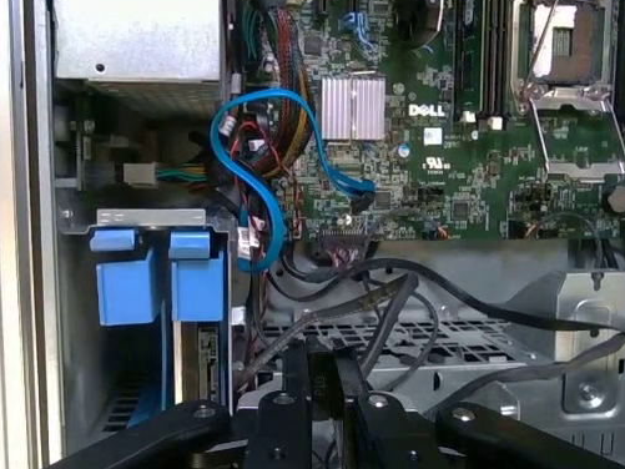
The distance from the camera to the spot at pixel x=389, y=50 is 0.343m.
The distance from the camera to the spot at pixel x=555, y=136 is 0.374m.
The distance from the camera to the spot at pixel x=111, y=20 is 0.178m.
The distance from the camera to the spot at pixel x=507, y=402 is 0.237m.
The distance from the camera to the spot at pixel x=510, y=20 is 0.351m.
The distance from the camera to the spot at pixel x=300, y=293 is 0.362m.
